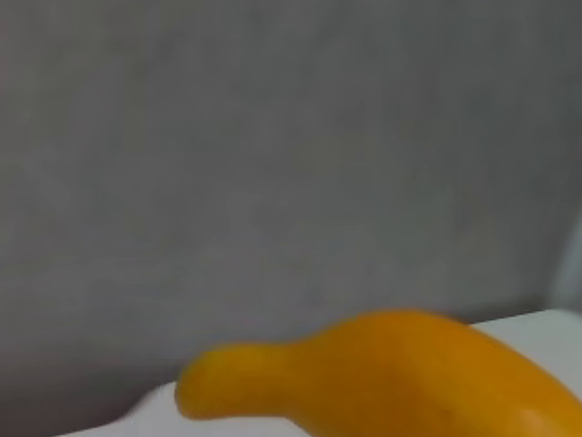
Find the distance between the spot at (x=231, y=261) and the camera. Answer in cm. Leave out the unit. 64.1
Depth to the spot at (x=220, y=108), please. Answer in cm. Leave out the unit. 57.7
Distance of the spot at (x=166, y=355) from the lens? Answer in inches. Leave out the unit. 25.3
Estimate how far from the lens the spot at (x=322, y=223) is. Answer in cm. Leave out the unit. 67.8
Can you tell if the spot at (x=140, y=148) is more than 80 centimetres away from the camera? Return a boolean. False
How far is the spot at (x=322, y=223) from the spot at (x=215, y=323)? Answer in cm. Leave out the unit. 9.0
